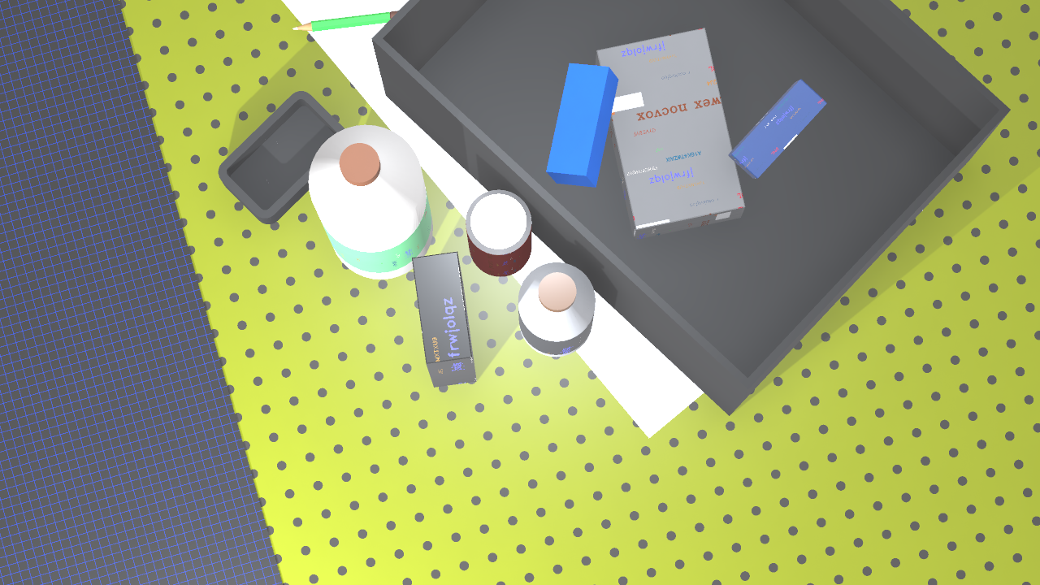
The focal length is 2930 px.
[request] Give me the direct distance from the point at column 781, row 192 to the box seen at column 444, row 319. Use feet. Answer in JSON.
[reply] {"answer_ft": 1}
[request] Checking: how far is the can seen at column 499, row 232 from my camera right now? Use feet. Answer in JSON.
[reply] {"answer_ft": 8}
[request] camera to the box seen at column 444, row 319 distance pls
Use feet. Answer in JSON.
[reply] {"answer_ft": 8}
[request] I want to know how far the block seen at column 582, row 125 is from the camera. Use feet. Answer in JSON.
[reply] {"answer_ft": 8}
[request] Need depth of the point at column 506, row 300 from the camera. Use feet. Answer in JSON.
[reply] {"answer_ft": 8}
[request] Work out whether the point at column 92, row 227 or the point at column 781, row 192 is the more distant one. Answer in JSON.
[reply] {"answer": "point at column 92, row 227"}
[request] The bottle seen at column 371, row 201 is how far from the camera? Use feet. Answer in JSON.
[reply] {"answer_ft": 7}
